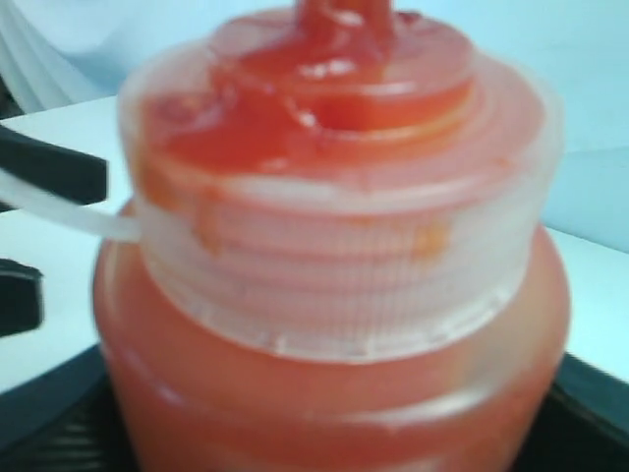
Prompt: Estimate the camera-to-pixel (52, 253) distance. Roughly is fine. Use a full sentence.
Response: Pixel (52, 253) is at a depth of 0.43 metres.

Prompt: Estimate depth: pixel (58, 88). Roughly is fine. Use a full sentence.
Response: Relative to the camera, pixel (58, 88) sits at a depth of 1.19 metres.

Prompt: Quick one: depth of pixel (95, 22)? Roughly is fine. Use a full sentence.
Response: From where the picture was taken, pixel (95, 22) is about 0.94 metres away.

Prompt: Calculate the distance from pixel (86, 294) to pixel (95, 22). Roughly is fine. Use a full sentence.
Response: Taking depth into account, pixel (86, 294) and pixel (95, 22) are 0.75 metres apart.

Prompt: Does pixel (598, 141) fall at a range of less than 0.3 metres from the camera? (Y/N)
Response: N

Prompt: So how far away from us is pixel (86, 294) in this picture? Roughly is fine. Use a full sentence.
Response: The estimated depth of pixel (86, 294) from the camera is 0.37 metres.

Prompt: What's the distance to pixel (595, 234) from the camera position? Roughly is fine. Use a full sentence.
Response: Pixel (595, 234) is at a depth of 0.42 metres.

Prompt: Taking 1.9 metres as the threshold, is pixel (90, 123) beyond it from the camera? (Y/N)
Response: N

